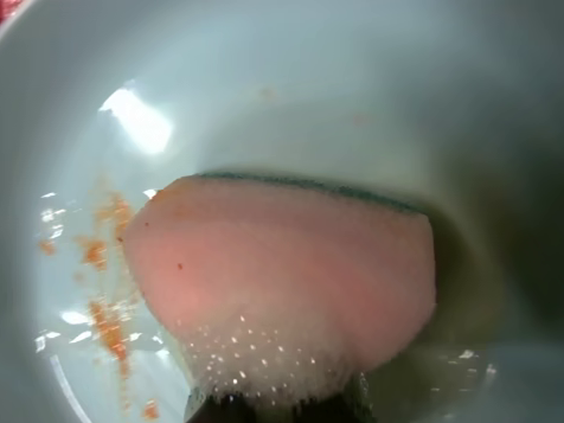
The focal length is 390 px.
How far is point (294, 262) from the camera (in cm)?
7.3
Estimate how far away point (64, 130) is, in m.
0.091
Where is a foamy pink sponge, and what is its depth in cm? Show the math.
Position in the image: (283, 270)
Opposite edges: (263, 398), (290, 185)
Apparent size = √((290 − 263)² + (398 − 185)²) = 215 px
Physical size ≈ 4.2 cm
Distance = focal length × physical size ÷ apparent size = 390 × 4.2 ÷ 215 = 7.6 cm
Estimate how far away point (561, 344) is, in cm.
9.8
